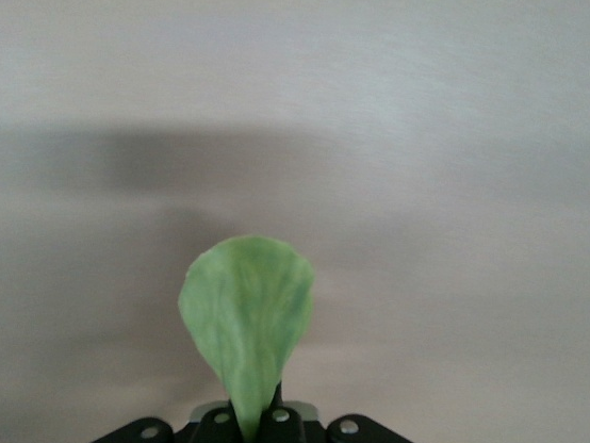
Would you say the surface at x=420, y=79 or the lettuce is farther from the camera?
the surface at x=420, y=79
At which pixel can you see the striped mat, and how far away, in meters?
can't see any striped mat
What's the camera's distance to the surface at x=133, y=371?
0.226 m
